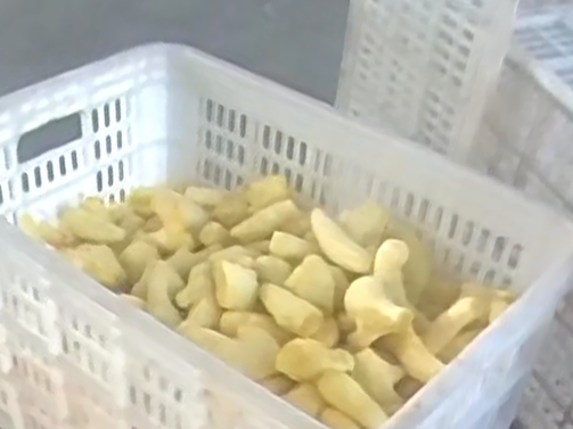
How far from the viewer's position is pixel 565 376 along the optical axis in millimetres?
855

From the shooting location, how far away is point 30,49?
4.992ft

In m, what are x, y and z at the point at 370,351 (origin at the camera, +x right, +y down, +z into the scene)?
(0.071, 0.116, 0.731)

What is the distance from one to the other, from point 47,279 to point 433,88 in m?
0.494

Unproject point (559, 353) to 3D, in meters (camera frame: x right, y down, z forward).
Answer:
(0.262, 0.134, 0.842)

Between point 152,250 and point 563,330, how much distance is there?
15.87 inches

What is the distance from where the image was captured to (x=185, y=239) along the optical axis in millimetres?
900

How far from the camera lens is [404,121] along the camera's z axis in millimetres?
994

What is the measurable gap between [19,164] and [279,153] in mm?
271

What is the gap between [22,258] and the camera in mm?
664

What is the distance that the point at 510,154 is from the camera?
0.928 m

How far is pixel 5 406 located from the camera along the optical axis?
0.840 m

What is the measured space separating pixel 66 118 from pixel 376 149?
323mm

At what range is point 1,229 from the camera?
2.167 feet

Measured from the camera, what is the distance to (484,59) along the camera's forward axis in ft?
2.962

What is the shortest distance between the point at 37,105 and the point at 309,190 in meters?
0.289

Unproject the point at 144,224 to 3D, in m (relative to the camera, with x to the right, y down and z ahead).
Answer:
(-0.158, 0.012, 0.962)
